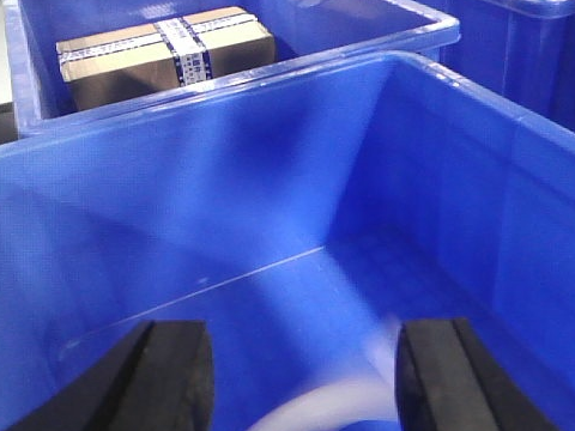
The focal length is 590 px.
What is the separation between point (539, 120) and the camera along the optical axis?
338 mm

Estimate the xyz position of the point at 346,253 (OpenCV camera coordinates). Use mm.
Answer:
(51, 32, 503)

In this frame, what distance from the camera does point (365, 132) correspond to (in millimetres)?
476

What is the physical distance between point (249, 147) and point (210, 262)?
0.335 feet

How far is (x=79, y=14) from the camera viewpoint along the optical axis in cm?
81.9

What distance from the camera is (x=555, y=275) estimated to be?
35.4 cm

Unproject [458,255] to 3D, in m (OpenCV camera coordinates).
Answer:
(0.129, 0.030, 0.446)

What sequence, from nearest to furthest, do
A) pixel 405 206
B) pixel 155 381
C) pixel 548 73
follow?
1. pixel 155 381
2. pixel 405 206
3. pixel 548 73

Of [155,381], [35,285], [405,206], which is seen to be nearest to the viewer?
[155,381]

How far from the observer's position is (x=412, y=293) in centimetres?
45.8

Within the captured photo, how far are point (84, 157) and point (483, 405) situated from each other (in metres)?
0.35

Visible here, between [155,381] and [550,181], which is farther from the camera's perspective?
[550,181]

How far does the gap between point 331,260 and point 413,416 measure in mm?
406

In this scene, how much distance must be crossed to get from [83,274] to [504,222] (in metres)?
0.29

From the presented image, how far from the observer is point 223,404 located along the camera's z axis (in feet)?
1.31

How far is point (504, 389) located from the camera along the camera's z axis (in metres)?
0.09

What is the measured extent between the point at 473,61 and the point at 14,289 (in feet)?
1.67

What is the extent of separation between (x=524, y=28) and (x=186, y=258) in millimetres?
388

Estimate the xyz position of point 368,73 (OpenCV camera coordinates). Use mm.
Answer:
(62, -110, 450)

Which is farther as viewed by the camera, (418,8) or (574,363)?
(418,8)

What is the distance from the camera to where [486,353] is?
3.83 inches

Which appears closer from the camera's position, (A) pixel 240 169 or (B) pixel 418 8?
(A) pixel 240 169

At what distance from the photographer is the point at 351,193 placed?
0.50m
